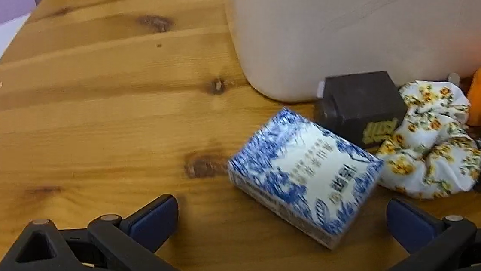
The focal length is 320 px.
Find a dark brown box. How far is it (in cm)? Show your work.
Location: (361, 105)
Endpoints: (323, 82), (400, 124)
Apparent size = sqrt((400 - 323)^2 + (124 - 82)^2) = 88 px
True size: about 4.8 cm
Depth = focal length * true size / apparent size = 320 * 4.8 / 88 = 17.5 cm
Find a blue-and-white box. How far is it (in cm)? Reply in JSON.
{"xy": [305, 173], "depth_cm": 14.5}
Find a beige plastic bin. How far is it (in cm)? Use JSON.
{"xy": [369, 4], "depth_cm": 14.1}
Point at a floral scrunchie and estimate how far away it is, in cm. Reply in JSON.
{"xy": [433, 141], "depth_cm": 15.9}
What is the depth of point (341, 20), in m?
0.147
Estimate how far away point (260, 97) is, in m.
0.206
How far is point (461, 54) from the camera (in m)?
0.188
